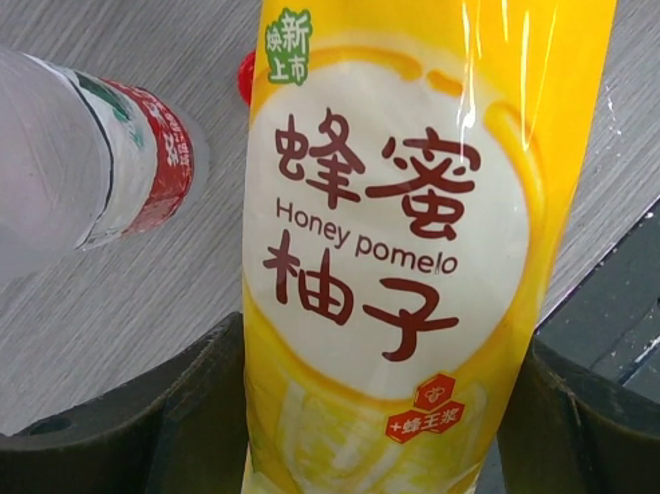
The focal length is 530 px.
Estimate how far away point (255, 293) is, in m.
0.09
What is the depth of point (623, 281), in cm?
29.3
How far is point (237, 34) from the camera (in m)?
0.26
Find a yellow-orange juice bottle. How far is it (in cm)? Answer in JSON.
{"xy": [427, 79], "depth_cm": 6.8}
